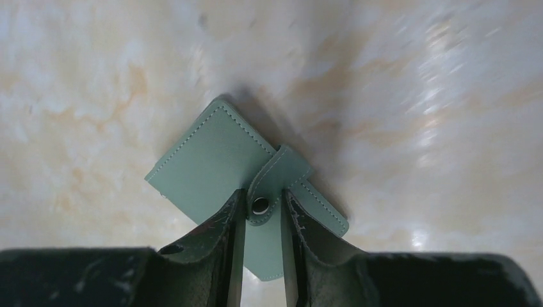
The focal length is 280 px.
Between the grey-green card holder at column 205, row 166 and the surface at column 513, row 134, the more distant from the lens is the grey-green card holder at column 205, row 166.
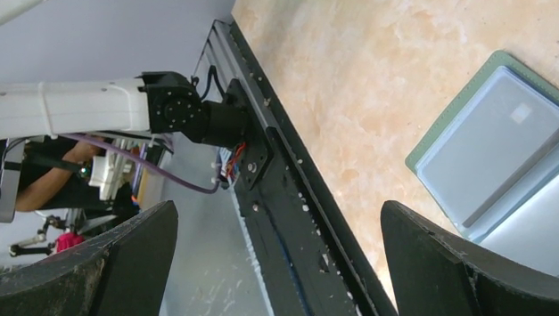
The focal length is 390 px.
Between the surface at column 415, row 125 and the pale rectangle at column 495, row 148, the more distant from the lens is the surface at column 415, row 125.
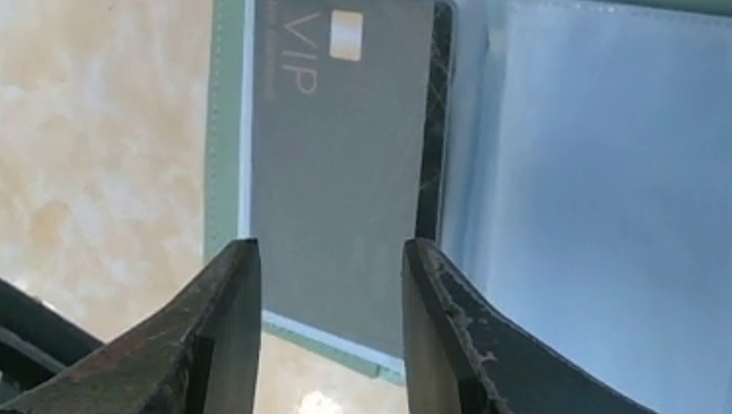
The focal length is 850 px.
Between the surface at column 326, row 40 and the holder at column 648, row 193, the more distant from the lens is the surface at column 326, row 40.
